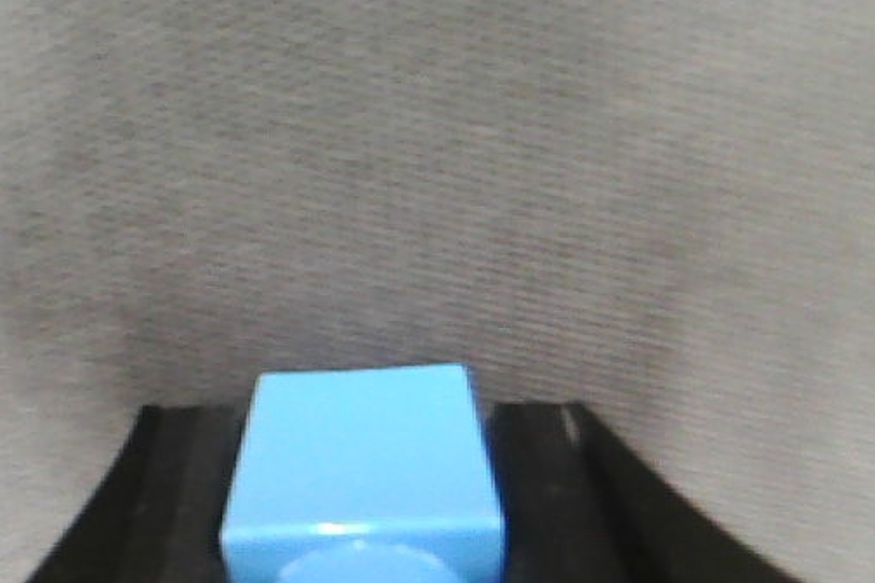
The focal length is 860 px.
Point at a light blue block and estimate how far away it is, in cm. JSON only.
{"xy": [356, 457], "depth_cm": 9.3}
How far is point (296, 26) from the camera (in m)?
0.116
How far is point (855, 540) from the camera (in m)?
0.140
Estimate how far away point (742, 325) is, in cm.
12.9
